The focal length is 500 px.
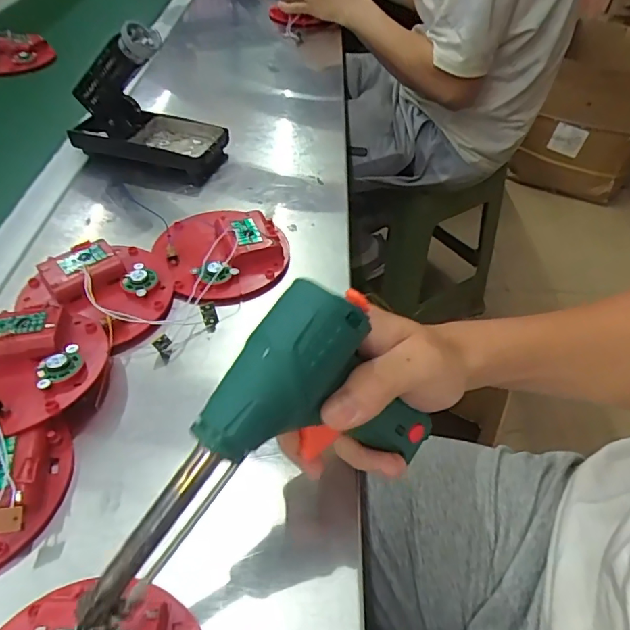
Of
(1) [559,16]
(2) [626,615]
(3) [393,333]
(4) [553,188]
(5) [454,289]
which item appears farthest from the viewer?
(4) [553,188]

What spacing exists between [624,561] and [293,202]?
0.41 meters

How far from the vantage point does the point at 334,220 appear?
501 millimetres

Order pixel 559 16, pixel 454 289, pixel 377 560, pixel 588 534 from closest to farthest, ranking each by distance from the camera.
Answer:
1. pixel 588 534
2. pixel 377 560
3. pixel 559 16
4. pixel 454 289

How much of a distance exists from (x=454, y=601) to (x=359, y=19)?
36.35 inches

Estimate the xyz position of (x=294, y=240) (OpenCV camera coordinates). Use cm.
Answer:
(-2.0, -7.2, 48.2)

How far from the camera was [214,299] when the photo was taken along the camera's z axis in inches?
16.51

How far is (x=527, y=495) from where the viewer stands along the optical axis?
439 mm

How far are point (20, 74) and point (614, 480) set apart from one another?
989 mm

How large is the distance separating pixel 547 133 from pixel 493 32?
121.1cm

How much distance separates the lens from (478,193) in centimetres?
115.6

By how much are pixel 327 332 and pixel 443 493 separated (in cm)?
30.0

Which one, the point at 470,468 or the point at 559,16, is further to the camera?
the point at 559,16

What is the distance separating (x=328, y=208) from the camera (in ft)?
1.68

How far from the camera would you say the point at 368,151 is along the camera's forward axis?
955mm

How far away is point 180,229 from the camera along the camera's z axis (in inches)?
18.90

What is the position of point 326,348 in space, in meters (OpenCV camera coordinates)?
(0.005, 0.014, 0.215)

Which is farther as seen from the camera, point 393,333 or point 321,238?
point 321,238

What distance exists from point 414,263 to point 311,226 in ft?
2.52

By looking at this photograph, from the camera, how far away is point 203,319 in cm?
39.9

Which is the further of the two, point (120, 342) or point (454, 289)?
point (454, 289)

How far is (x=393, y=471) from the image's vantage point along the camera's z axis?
0.913ft

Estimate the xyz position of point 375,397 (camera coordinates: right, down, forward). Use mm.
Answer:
(28, 39, 233)
